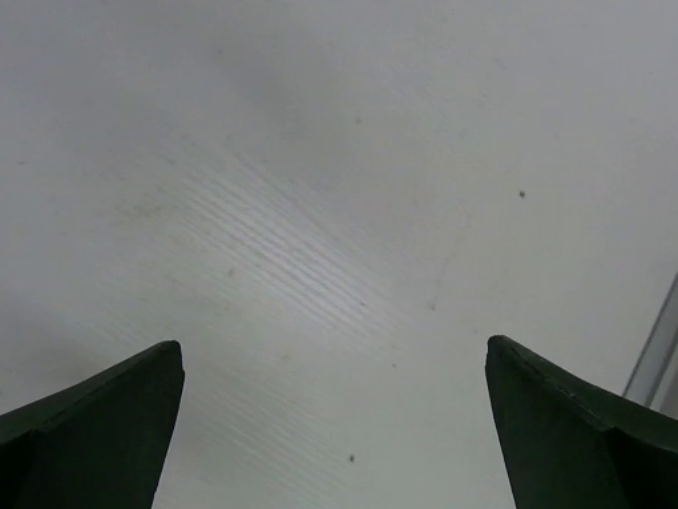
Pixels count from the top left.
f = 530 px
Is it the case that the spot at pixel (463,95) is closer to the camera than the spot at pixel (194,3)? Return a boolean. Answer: False
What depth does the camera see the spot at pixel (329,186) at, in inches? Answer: 12.3 inches
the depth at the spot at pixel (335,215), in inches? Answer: 12.3 inches
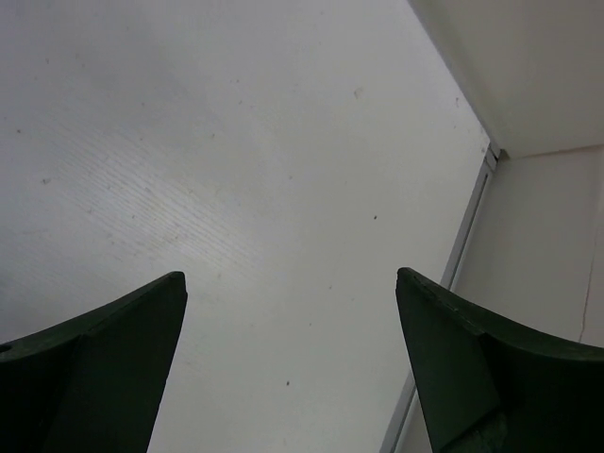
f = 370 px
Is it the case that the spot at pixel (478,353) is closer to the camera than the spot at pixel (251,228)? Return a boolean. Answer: True
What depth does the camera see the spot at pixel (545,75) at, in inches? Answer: 21.1 inches
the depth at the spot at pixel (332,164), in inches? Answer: 16.1 inches
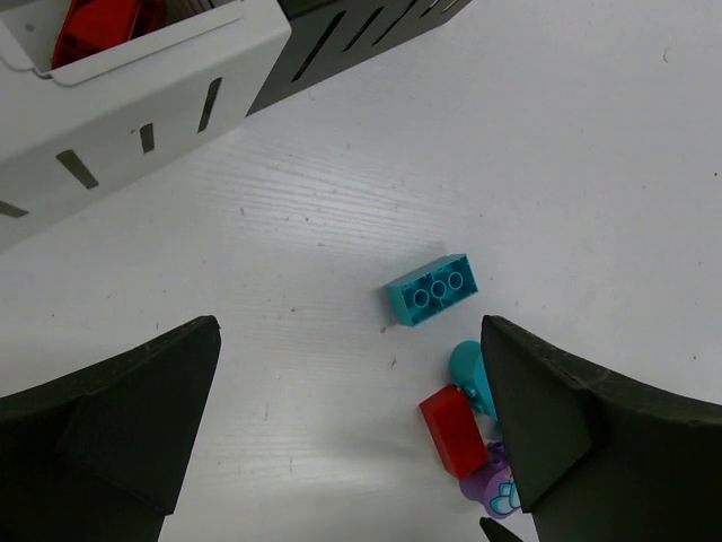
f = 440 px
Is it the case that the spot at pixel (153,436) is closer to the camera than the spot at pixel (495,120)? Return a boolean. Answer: True
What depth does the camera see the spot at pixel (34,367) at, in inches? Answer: 9.5 inches
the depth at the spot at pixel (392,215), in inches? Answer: 13.1 inches
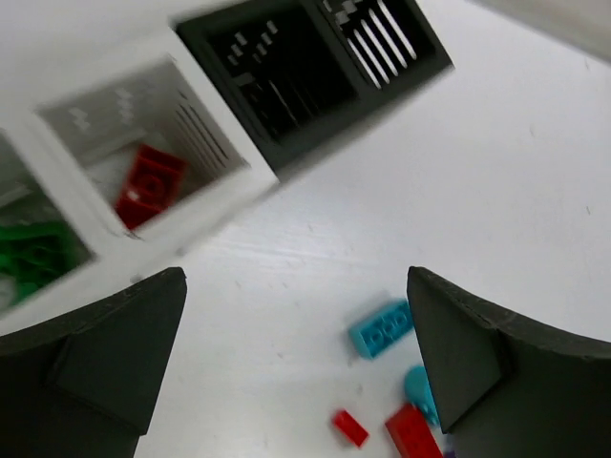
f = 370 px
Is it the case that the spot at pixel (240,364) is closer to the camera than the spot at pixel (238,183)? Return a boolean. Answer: False
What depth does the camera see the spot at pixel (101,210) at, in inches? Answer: 7.1 inches
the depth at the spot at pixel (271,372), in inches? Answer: 12.9 inches
